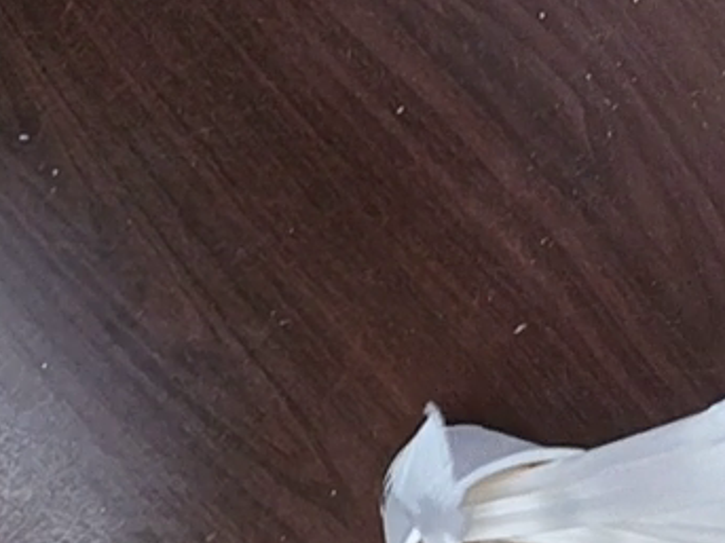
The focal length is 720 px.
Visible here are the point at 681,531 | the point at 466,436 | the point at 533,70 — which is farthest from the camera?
the point at 533,70

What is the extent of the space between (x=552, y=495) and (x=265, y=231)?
0.535ft

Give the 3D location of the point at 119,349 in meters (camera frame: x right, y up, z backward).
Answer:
(-0.100, -0.032, -0.284)

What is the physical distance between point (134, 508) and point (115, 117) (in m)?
0.165

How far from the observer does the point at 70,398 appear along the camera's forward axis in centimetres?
28.1

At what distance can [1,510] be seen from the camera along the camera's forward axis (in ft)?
0.904

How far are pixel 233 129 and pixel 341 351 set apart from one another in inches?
4.03

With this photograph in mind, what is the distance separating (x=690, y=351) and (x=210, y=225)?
0.227 meters

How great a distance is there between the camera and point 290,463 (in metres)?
0.292

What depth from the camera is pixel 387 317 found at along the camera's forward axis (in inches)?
11.74

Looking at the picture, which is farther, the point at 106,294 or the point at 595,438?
the point at 595,438

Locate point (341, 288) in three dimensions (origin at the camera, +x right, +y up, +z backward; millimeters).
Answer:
(-9, -7, -296)

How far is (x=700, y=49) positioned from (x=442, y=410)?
0.219 m

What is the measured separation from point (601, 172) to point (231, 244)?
167 mm

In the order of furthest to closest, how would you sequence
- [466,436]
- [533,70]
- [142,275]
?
[533,70]
[142,275]
[466,436]

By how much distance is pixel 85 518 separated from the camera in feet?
0.920

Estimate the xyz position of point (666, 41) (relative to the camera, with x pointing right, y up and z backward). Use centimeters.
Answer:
(14.9, 11.3, -31.9)

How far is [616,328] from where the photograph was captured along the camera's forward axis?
0.311m

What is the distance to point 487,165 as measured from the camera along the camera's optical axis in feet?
1.001

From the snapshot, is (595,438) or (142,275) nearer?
(142,275)

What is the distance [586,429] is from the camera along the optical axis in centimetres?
30.9

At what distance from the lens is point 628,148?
31.4cm

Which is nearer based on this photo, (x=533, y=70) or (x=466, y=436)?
(x=466, y=436)
